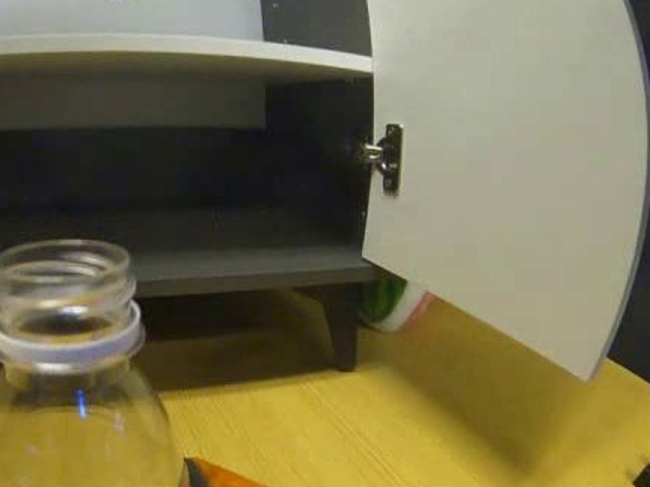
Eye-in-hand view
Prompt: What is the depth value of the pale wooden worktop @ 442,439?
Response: 15.7 in.

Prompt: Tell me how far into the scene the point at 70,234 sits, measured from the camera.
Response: 16.2 in.

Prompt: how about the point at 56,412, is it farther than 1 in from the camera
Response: Yes.

